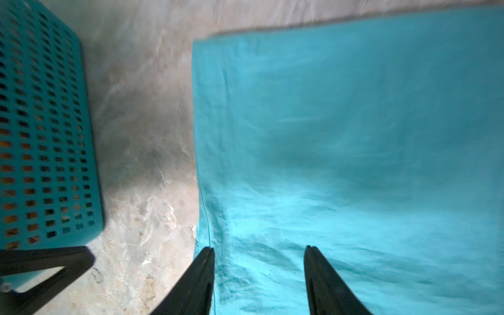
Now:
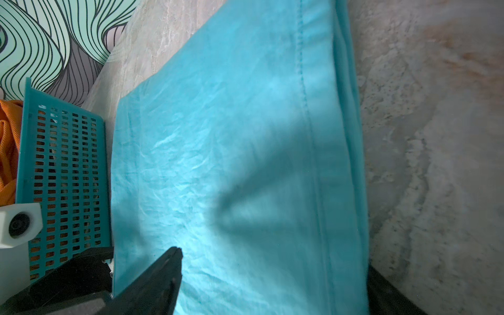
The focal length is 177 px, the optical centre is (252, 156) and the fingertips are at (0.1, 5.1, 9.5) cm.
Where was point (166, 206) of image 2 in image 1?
[290, 186]
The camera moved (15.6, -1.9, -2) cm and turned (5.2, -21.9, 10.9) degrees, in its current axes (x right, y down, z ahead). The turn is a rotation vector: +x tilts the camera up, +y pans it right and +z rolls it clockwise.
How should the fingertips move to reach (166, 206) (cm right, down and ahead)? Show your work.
Same point in image 1: (290, 186)
Lens distortion: small
Corrected for the turn = (290, 186) rotated by (-5.2, 21.9, -10.9) degrees = (381, 193)
Shift in x = 381 - 166 = 215 px
Pixels from centre = 381 - 252 = 129 px
Depth = (focal length * move right - pixels from centre * move ahead) / shift = (177 * 15.6 - 129 * (-2)) / 215 = (2761.2 - (-258)) / 215 = 3019.2 / 215 = 14.0 cm
Right of the camera: about -6.9 cm
Down from the camera: about 3.7 cm
Offset = (right, down, depth) - fingertips = (-6.9, 3.7, 14.0) - (0.1, 5.1, 9.5) = (-7.0, -1.4, 4.5) cm
Would closing now pinch that exact spot? no
